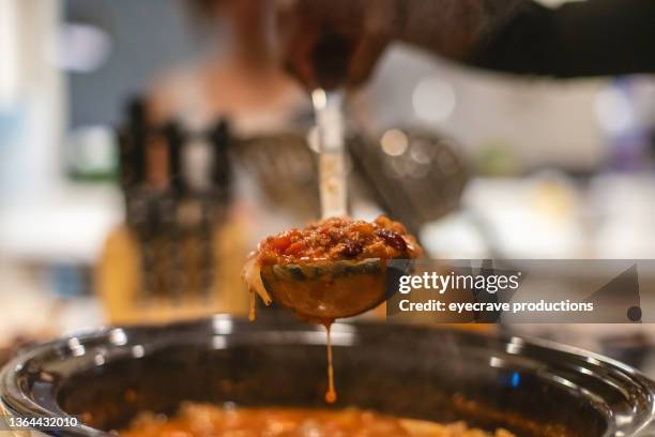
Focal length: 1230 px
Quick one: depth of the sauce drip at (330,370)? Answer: 81.6 cm
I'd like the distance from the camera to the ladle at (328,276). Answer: 68.1 cm
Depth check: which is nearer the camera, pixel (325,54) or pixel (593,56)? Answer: pixel (325,54)
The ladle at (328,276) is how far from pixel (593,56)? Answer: 39.6 cm
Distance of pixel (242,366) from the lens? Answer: 89.8 cm
